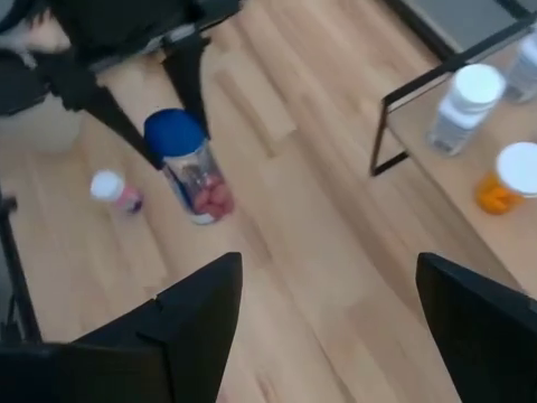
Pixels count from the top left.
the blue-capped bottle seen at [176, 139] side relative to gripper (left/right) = Left.
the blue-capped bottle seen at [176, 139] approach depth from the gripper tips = 16 cm.
